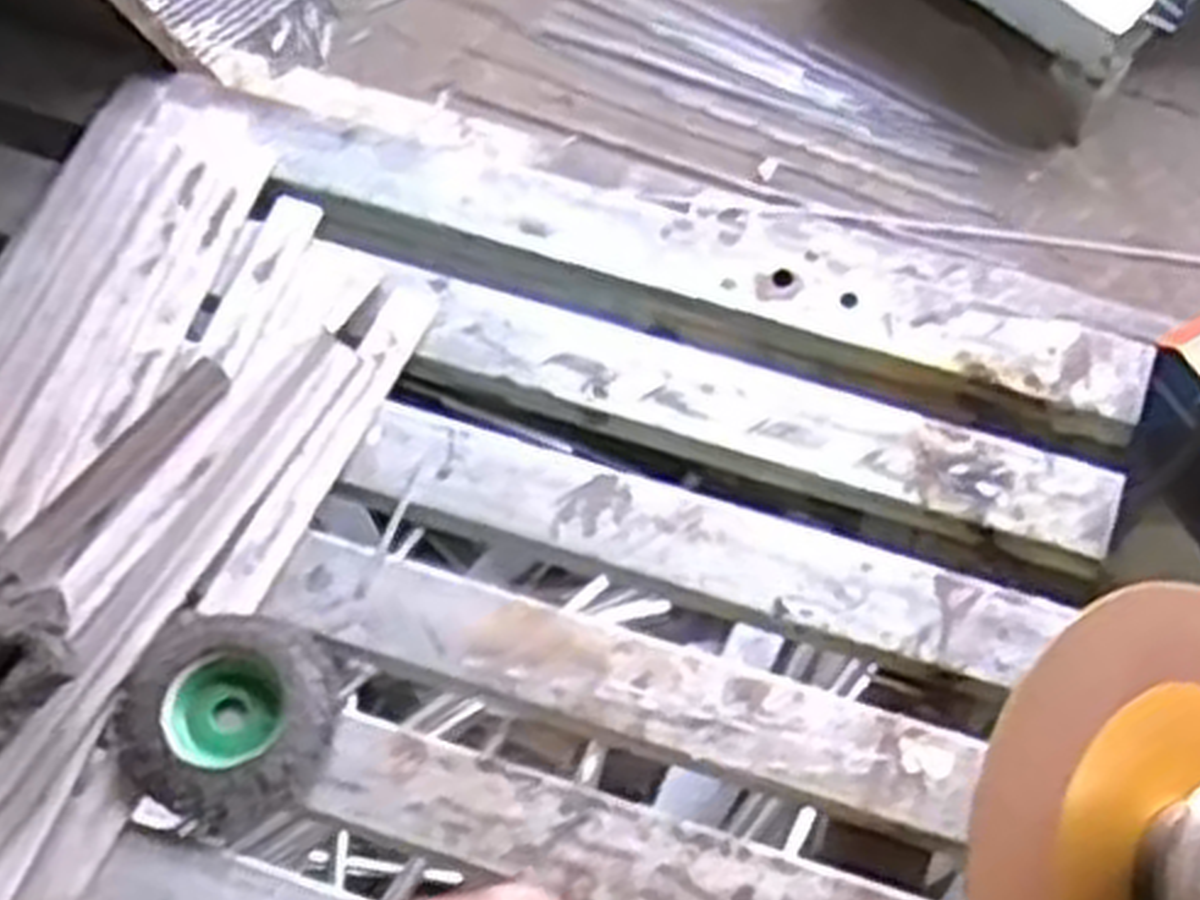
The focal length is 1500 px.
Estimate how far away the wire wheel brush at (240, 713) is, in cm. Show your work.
Edge pixels: (108, 727), (337, 726)
True span across the line of sight ≈ 10.4 cm
Span in the image = √((337 - 108)² + (727 - 726)²) = 229 px
Depth = focal length × true span / span in the image = 1500 × 10.4 / 229 = 68.1 cm
